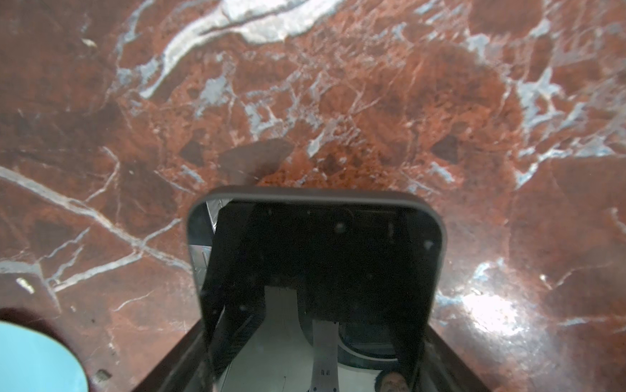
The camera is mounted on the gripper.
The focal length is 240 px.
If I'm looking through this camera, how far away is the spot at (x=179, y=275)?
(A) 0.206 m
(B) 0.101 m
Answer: (B) 0.101 m
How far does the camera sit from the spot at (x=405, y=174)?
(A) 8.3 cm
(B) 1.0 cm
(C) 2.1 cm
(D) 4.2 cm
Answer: (A) 8.3 cm
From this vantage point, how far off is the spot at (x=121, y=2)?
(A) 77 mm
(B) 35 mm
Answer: (A) 77 mm
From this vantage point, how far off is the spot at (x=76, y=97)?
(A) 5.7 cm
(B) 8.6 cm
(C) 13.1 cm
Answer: (B) 8.6 cm
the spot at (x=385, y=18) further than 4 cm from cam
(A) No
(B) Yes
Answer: (B) Yes
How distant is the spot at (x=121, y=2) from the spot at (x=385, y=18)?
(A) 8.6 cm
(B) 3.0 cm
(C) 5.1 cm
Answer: (A) 8.6 cm
